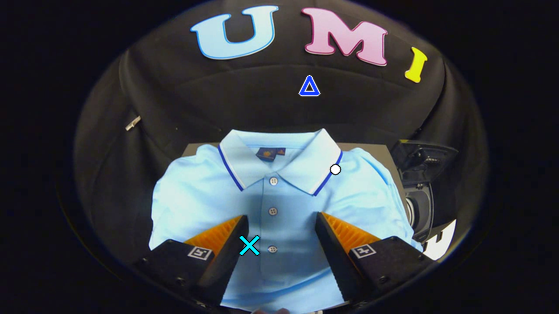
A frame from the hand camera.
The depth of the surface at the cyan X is 12.1 centimetres.
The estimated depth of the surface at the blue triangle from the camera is 51.3 centimetres.
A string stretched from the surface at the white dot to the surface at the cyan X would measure 14.1 centimetres.
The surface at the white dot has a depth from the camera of 16.9 centimetres.
